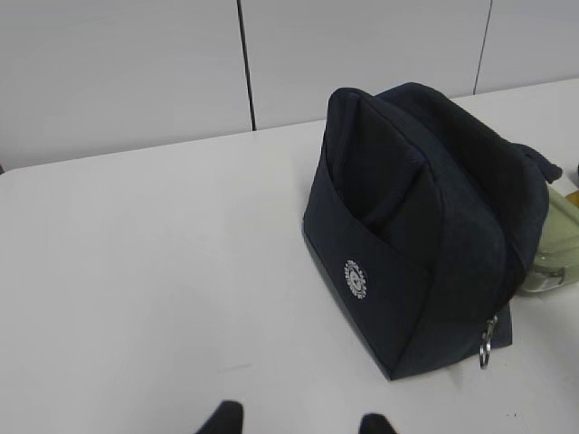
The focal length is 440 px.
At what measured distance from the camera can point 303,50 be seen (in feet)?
1.835

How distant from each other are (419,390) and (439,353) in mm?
44

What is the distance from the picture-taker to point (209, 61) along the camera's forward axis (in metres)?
0.540

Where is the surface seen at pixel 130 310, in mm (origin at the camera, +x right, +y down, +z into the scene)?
(-149, 97, 414)

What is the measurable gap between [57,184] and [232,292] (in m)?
0.268

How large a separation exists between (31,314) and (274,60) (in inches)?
15.22

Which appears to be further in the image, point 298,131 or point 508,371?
point 298,131

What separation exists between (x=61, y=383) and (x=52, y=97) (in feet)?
1.076

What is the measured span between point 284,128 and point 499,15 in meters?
0.324

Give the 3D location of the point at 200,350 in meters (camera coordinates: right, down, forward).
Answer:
(-0.079, 0.125, 0.386)

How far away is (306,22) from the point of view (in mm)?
538

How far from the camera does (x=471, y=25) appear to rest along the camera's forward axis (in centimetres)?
59.6

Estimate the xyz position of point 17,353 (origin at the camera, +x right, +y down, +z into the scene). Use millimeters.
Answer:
(-238, 128, 389)

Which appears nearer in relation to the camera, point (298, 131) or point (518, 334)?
point (518, 334)

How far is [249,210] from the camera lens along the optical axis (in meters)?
0.504

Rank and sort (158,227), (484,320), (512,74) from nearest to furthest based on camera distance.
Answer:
1. (484,320)
2. (158,227)
3. (512,74)

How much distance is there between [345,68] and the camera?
1.940 feet

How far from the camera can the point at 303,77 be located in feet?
1.915

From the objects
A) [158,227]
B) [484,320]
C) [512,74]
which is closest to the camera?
[484,320]

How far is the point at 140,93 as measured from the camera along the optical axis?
545mm

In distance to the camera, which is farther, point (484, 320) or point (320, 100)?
point (320, 100)

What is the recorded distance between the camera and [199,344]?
0.389 meters

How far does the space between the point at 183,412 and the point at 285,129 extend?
0.367m
